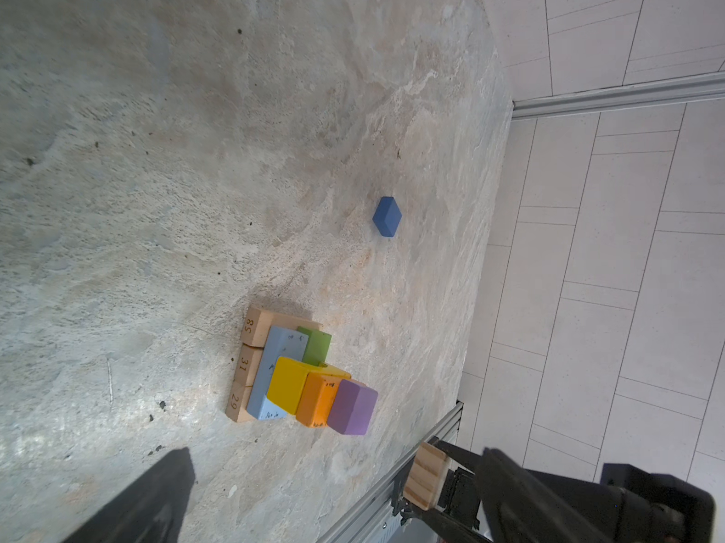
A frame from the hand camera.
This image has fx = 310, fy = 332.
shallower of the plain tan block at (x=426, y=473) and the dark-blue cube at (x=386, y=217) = the plain tan block
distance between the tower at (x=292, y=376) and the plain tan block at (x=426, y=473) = 9.6 cm
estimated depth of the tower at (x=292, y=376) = 19.7 cm
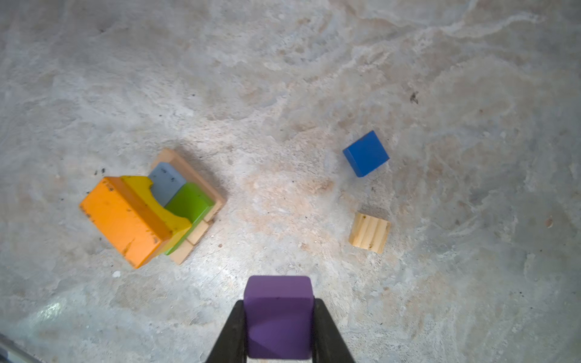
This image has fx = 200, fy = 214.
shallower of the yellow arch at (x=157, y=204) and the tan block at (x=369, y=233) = the yellow arch
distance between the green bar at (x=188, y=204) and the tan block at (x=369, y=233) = 17.0 cm
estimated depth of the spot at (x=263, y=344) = 8.7 cm
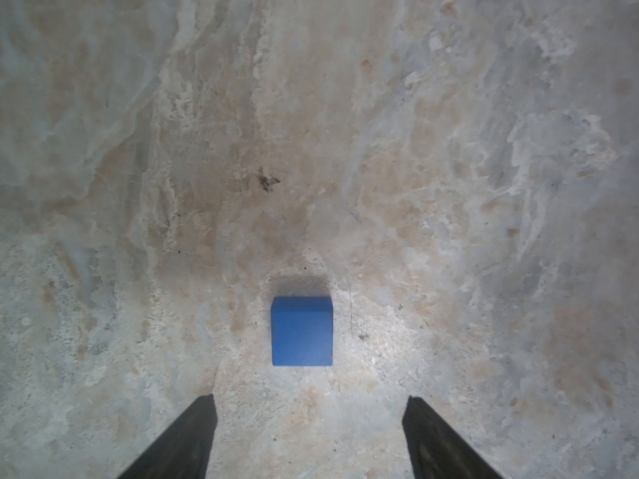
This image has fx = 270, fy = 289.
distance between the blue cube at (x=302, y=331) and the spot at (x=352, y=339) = 3.3 cm
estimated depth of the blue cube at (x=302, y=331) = 12.6 cm
